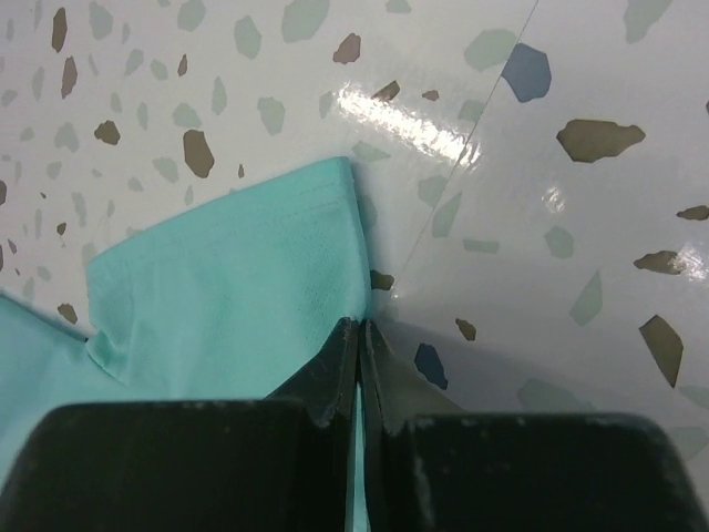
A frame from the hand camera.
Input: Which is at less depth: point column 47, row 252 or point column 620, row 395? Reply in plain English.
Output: Point column 620, row 395 is nearer.
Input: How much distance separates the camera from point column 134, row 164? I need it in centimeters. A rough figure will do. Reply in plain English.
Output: About 20 cm from the camera.
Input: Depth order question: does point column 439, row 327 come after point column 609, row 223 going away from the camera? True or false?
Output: true
